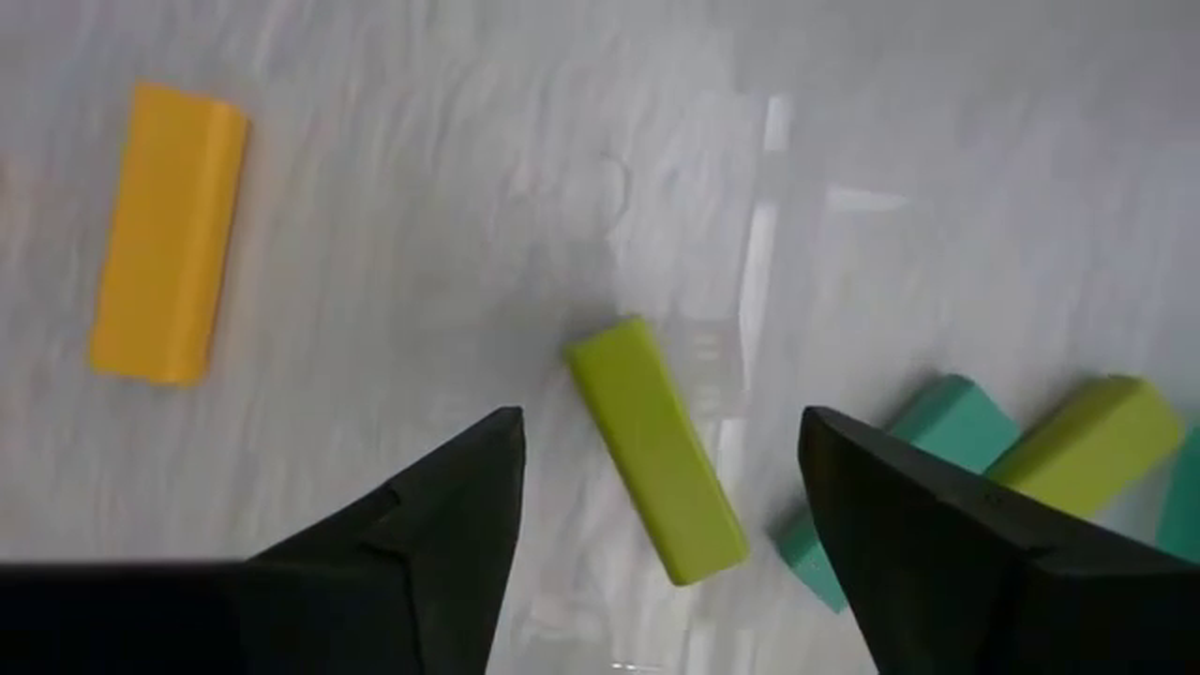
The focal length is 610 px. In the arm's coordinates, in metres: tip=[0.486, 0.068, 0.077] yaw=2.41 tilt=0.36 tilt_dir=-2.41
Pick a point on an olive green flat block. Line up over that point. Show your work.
Olive green flat block: pixel (655, 447)
Where the gripper would land: (625, 404)
Error right in the image ≈ 0.009 m
Error up in the image ≈ -0.012 m
Image right, in the arm's axes = (cos(yaw), sin(yaw)) = (cos(2.41), sin(2.41)) = (-0.744, 0.668)
Image up, in the arm's axes = (-sin(yaw), cos(yaw)) = (-0.668, -0.744)
Move = error right × image right + error up × image up = 0.009 × (-0.744, 0.668) + (-0.012) × (-0.668, -0.744) = (0.001, 0.015) m
Goal = tip + move = (0.486, 0.068) + (0.001, 0.015) = (0.487, 0.083) m
Length of the move = √(0.001² + 0.015²) = 0.015 m
Lined up already (within 0.02 m)? 0.015 < 0.02, so yes
